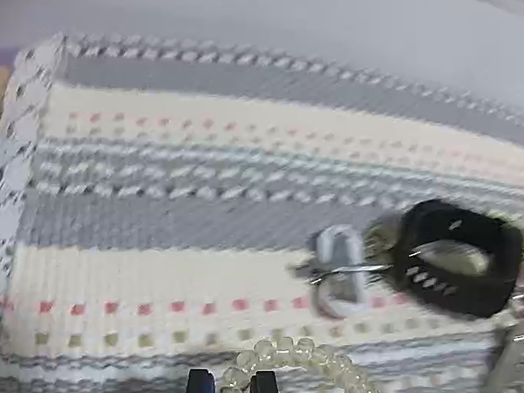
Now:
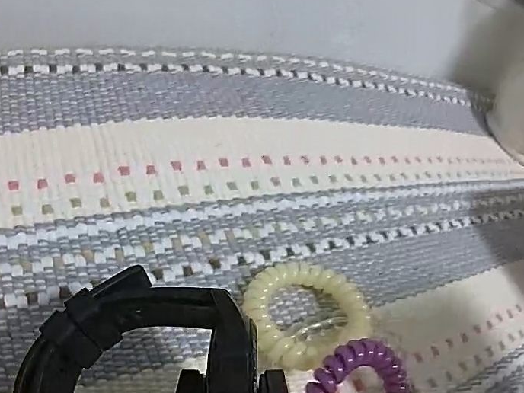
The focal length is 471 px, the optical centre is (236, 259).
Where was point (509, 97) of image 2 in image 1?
out of view
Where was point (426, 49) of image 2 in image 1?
out of view
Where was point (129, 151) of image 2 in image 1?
[395, 135]
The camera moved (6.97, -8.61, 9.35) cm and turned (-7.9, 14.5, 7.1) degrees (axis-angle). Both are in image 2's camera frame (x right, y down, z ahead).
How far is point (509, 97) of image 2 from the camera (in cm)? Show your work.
Match in image 1: out of view, so can't triangulate
Estimated depth ≈ 35.9 cm
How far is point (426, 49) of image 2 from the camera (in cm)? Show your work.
Match in image 1: out of view, so can't triangulate
Estimated depth ≈ 35.9 cm
